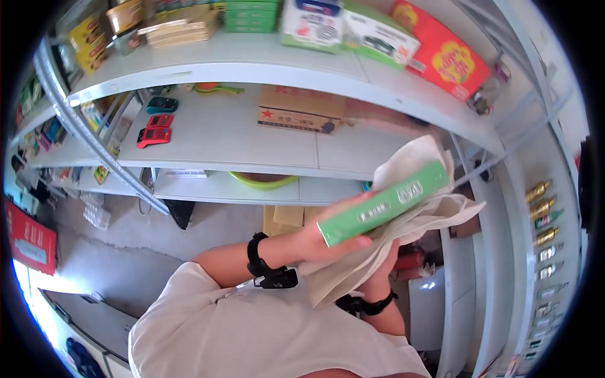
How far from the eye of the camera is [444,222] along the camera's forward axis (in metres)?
0.186

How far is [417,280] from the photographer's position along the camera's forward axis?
136.8 centimetres

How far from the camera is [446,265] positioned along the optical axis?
1.030m

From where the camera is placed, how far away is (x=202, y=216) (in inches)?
52.71

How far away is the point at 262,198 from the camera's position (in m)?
1.137

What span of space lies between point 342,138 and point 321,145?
0.353ft

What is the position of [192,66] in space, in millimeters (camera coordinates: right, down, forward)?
(-237, -262, 318)

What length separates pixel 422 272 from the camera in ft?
4.155

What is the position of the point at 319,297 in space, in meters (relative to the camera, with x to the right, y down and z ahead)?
(0.029, 0.165, 0.251)

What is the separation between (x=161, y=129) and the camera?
24.83 inches

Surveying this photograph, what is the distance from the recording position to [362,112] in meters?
0.870

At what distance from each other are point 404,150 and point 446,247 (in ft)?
4.304

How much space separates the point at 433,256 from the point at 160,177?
7.843 feet

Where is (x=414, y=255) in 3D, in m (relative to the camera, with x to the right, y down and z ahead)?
(0.953, 0.583, 1.328)

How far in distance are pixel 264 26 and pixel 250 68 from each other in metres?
0.183

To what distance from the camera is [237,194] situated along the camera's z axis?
1078 millimetres

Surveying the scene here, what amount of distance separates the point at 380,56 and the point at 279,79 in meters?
0.318
